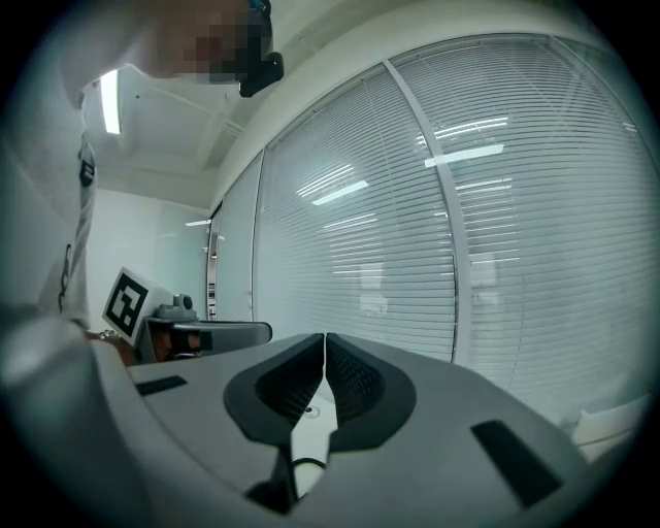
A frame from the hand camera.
Q: So which is further, the spot at 444,183 or the spot at 195,278?
A: spot at 195,278
Q: Depth to the spot at 430,136, please. I need it in cm.
A: 38.8
Q: what is distance of the spot at 417,227 to the camera
I need it in cm.
A: 42.6
Q: Work out how far the spot at 276,153 is from the camera's viewpoint. I need it in cm.
A: 98.9
Q: please estimate depth for the spot at 434,228
I need it in cm.
A: 39.4
Q: What's the range from the camera to the spot at 336,307 in cm?
A: 57.6
Q: In three-dimensional space, how far apart are the spot at 434,228 and the spot at 444,183 in cm?
A: 13.8
